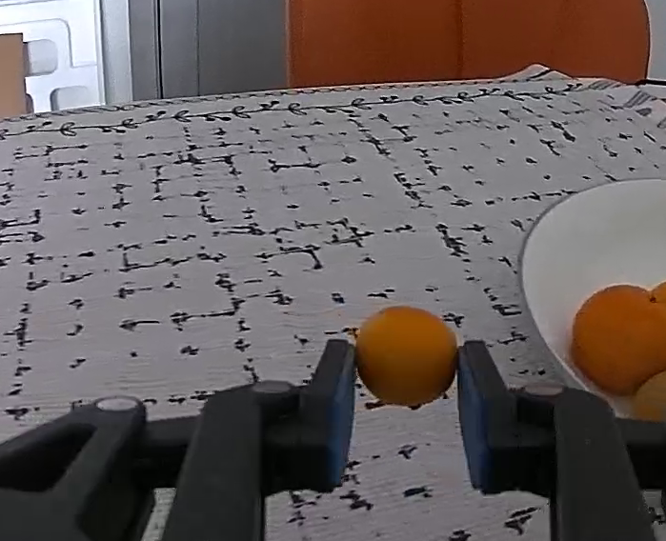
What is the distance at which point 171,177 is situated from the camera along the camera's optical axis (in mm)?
383

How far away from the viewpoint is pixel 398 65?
28.72 inches

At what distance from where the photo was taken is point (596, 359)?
0.798ft

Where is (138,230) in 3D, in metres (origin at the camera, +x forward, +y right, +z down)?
(0.337, -0.095, -0.018)

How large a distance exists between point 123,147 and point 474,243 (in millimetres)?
218

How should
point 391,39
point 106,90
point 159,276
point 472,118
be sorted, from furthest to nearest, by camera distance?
point 106,90, point 391,39, point 472,118, point 159,276

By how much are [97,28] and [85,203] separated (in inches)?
52.41

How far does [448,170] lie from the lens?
401mm

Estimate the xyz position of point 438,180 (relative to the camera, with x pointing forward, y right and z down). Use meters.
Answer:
(0.393, 0.059, -0.050)

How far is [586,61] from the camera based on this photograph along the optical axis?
787mm

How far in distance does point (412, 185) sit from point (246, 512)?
32.6cm

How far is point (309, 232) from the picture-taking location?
1.127 ft

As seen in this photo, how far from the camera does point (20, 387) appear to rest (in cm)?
24.6

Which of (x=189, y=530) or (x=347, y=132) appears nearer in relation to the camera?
(x=189, y=530)

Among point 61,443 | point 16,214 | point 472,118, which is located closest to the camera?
point 61,443

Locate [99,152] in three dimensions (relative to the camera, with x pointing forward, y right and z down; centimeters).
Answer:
(41.1, -14.3, -6.8)

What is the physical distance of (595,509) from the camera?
0.230 ft

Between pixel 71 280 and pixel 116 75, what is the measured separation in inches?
56.91

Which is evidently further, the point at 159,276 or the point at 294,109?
the point at 294,109

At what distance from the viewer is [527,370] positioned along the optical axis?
0.891 feet

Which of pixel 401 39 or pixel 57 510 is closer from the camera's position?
pixel 57 510

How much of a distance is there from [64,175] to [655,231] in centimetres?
31.9

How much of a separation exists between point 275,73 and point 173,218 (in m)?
1.432
